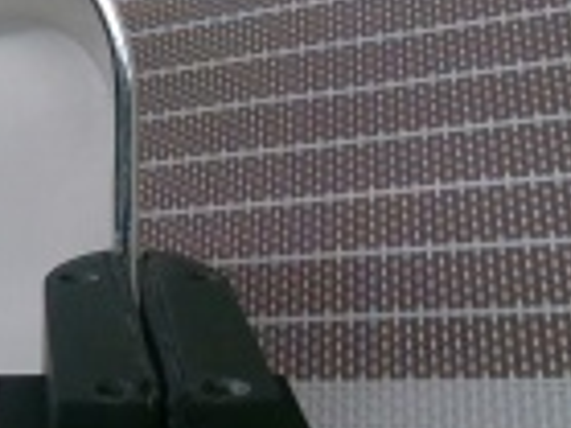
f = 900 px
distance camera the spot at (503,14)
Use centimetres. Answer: 19.4
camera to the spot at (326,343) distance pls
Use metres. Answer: 0.165
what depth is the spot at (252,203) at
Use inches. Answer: 7.2
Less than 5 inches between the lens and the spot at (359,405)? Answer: no
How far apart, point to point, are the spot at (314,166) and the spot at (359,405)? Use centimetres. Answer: 5.0
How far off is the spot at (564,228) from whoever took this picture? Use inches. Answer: 6.6
